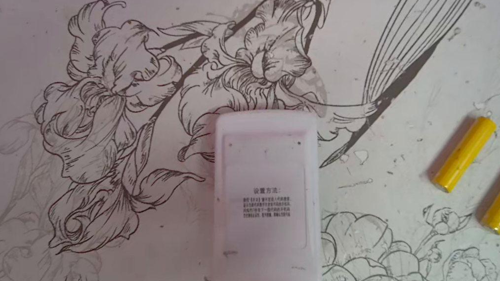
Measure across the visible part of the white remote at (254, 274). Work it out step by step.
True size ≈ 5.6 cm
Opposite edges: (210, 275), (321, 273)
Size in the image = √((321 − 210)² + (275 − 273)²) = 111 px
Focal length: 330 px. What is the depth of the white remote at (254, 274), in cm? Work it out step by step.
Distance = focal length × true size / size in the image = 330 × 5.6 / 111 = 16.6 cm
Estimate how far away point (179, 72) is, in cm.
20.1
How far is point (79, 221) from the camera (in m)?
0.191
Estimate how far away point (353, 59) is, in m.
0.197
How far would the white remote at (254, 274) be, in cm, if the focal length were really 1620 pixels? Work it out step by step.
Distance = focal length × true size / size in the image = 1620 × 5.6 / 111 = 81.7 cm
